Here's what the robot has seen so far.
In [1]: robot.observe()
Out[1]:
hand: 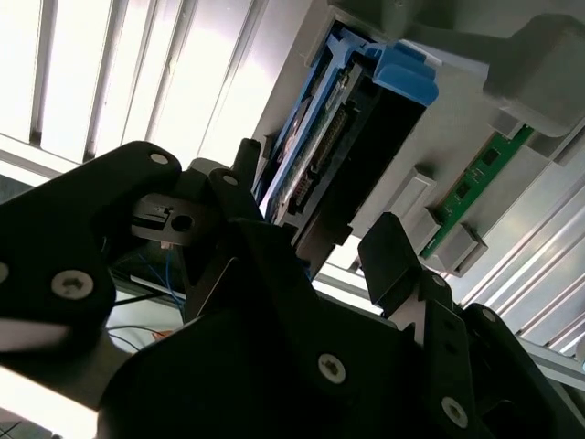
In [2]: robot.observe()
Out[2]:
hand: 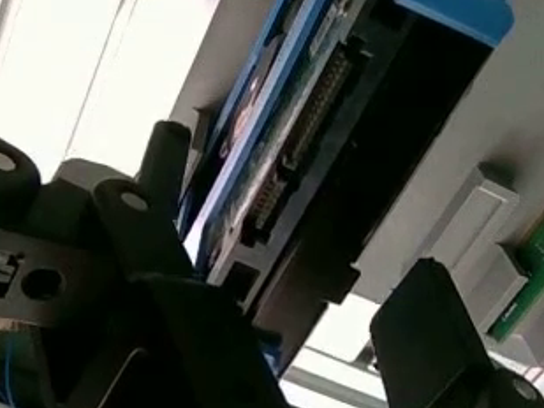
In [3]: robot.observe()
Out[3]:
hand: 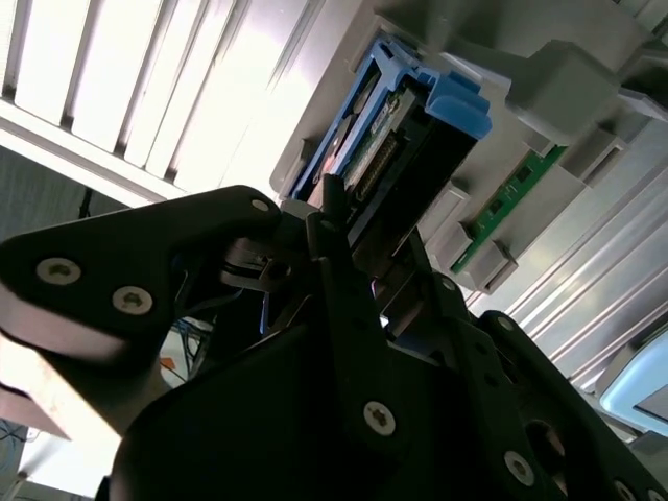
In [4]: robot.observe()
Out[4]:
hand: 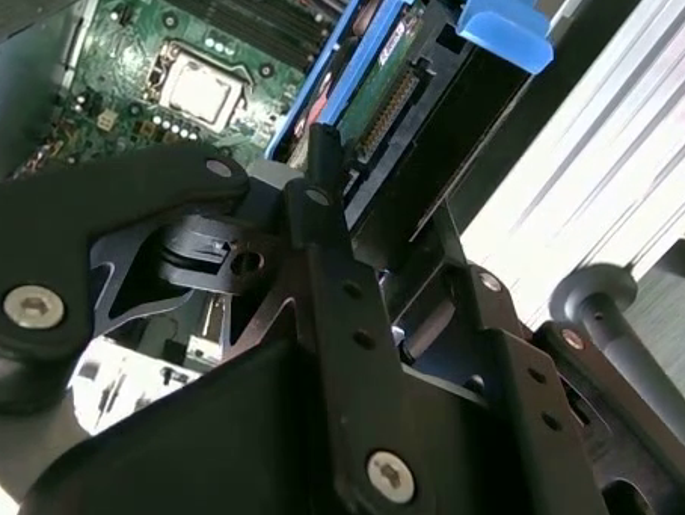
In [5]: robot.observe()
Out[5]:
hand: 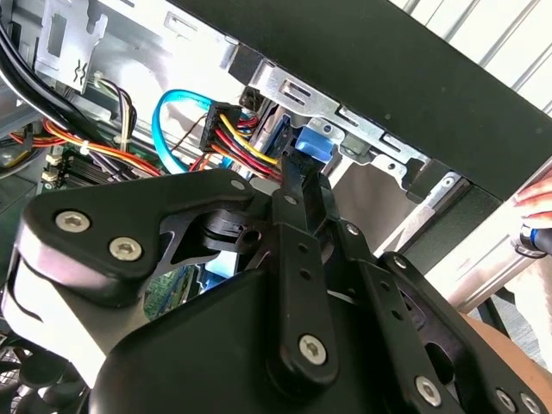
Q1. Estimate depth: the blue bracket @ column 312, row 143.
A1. 15.0 centimetres.

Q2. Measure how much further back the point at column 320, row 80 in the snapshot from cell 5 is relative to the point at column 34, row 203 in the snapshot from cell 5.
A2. 5.3 centimetres.

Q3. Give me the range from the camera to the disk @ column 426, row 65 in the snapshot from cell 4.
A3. 12.2 centimetres.

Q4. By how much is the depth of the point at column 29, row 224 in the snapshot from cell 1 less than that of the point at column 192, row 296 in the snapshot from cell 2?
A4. 2.3 centimetres.

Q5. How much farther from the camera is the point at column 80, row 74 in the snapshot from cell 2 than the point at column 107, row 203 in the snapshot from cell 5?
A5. 19.1 centimetres.

